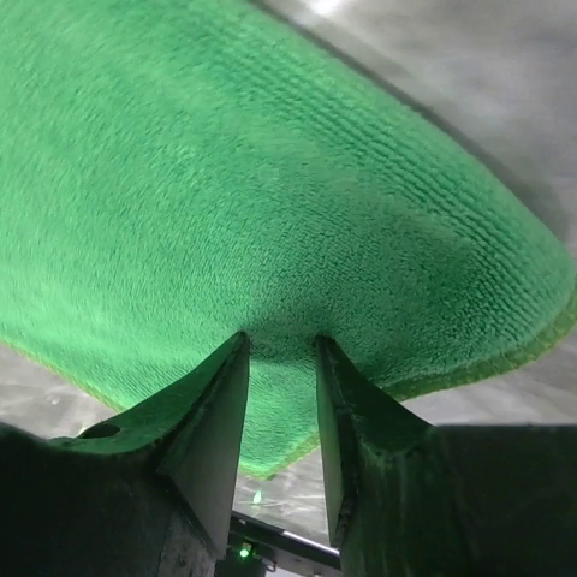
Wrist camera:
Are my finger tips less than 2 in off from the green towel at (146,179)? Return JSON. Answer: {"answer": false}
